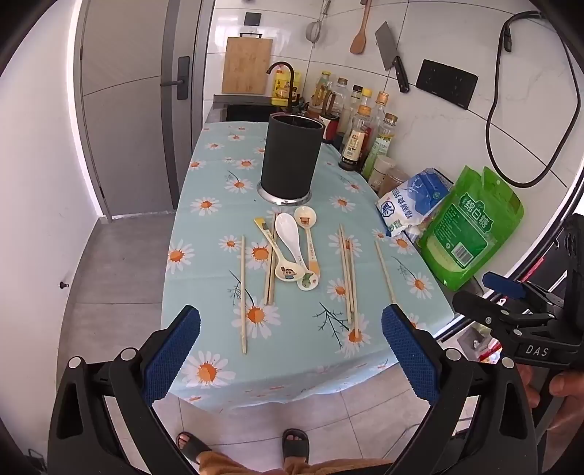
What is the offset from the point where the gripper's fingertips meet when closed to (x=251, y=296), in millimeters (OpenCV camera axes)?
(-57, 35, 166)

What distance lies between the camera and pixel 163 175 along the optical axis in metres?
1.352

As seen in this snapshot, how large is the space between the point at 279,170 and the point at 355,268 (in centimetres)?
22.4

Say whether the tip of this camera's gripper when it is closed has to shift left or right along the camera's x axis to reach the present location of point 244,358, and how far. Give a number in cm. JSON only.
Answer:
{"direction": "left", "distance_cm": 5.7}

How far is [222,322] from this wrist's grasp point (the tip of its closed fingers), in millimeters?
170

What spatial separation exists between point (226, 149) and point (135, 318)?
3.499 ft

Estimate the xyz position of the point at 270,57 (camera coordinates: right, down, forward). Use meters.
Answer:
(-0.129, -1.051, 0.944)

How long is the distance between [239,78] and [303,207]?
108.8 cm

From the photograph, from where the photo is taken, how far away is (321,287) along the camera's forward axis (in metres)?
0.327

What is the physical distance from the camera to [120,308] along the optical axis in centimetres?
100.9

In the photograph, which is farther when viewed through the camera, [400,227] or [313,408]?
[313,408]

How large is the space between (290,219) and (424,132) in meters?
0.401

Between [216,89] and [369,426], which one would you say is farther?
[216,89]

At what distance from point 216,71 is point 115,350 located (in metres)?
1.645

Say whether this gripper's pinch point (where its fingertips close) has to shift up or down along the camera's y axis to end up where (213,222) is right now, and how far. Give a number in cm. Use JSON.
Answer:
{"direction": "up", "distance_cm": 7.3}

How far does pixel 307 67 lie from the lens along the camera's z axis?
1.041m

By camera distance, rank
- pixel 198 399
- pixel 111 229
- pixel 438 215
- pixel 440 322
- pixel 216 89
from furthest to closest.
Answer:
pixel 111 229
pixel 216 89
pixel 438 215
pixel 440 322
pixel 198 399

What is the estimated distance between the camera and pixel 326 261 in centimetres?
36.5

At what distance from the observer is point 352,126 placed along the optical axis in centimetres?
54.8

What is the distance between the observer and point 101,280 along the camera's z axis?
1081 mm

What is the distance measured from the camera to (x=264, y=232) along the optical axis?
37.4cm

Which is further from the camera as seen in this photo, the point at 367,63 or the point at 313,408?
the point at 313,408

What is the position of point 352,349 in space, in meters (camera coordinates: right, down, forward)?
(0.077, 0.137, 0.264)

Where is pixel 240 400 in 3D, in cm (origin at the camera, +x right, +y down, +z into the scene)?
(-7.8, 23.0, 26.8)

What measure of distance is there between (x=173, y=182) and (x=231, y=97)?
0.733 meters

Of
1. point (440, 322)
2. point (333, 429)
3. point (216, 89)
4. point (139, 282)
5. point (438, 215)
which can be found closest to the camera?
point (440, 322)

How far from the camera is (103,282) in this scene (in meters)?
1.079
